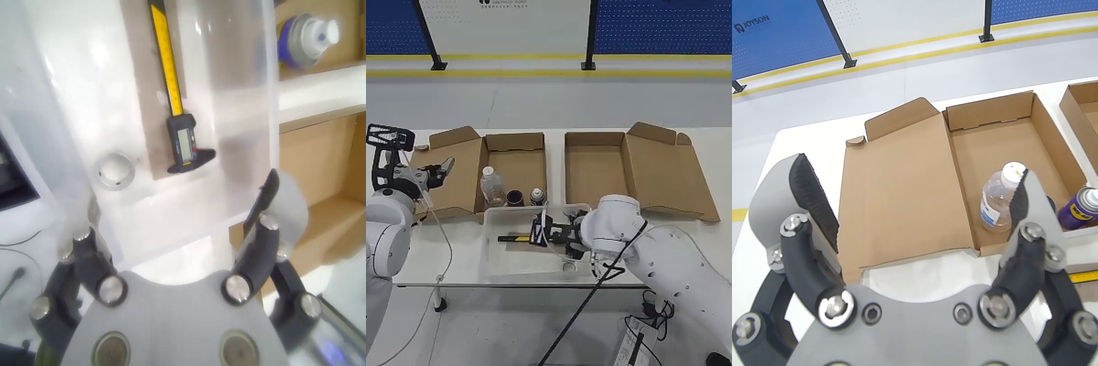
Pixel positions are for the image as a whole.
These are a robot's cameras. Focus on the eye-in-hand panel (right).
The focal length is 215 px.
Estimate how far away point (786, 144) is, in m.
0.622
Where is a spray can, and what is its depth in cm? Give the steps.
Pixel: (1080, 206)
Opposite edges: (1072, 197), (1094, 221)
Size in the image = sqrt((1094 - 1072)^2 + (221 - 197)^2) = 33 px
Physical size: about 4.7 cm
Distance from the camera = focal length * physical size / size in the image = 215 * 4.7 / 33 = 30.6 cm
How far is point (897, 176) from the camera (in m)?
0.463
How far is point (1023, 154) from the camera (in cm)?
47.8
